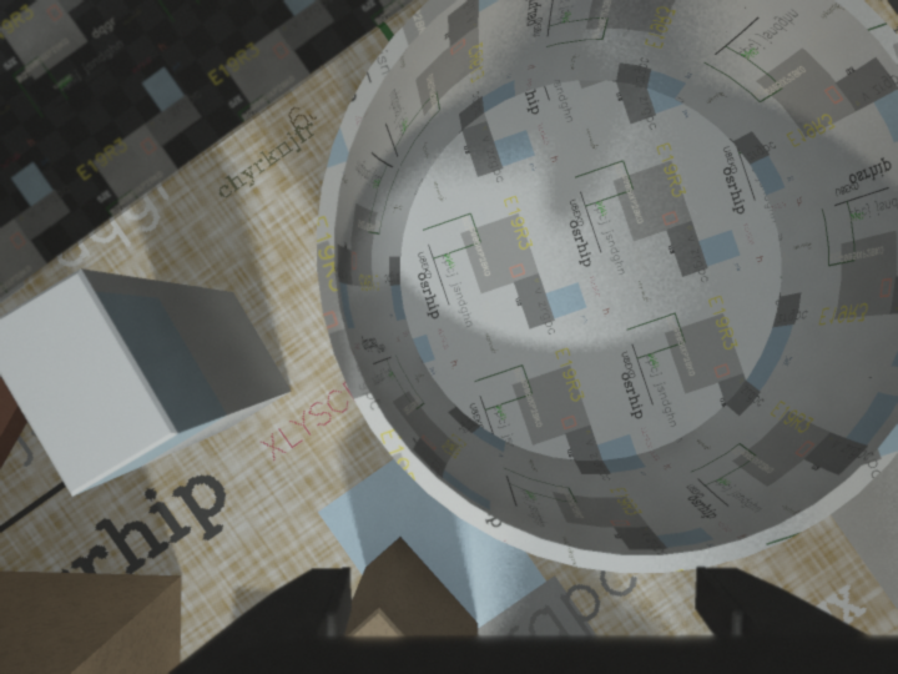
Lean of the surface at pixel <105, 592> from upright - 0 degrees
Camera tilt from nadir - 1 degree
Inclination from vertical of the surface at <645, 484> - 12 degrees
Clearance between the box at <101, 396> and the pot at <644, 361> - 3.1 cm
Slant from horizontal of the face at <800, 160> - 77 degrees
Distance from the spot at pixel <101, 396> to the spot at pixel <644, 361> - 16.1 cm
